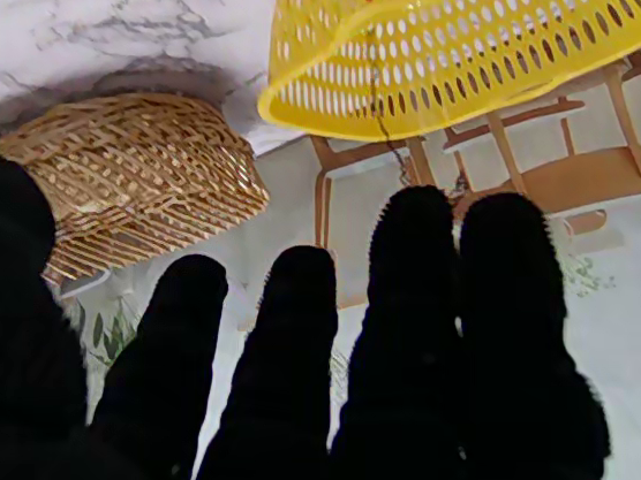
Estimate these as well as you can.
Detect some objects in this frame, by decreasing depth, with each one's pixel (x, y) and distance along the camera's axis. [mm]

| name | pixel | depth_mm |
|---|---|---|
| green plant | [110, 335] | 1070 |
| wooden chair | [333, 162] | 853 |
| wooden chair | [559, 104] | 702 |
| green plant | [581, 279] | 652 |

